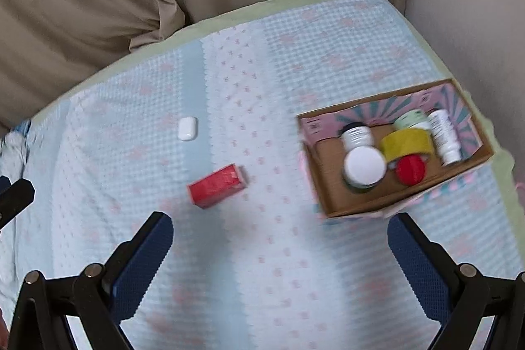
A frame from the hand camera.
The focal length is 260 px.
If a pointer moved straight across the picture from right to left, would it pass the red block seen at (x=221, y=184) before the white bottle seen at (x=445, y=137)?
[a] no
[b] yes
a
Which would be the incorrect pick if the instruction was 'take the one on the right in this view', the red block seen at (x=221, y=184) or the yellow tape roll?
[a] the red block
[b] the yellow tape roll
a
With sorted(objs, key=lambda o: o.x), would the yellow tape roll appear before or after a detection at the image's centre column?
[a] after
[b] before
a
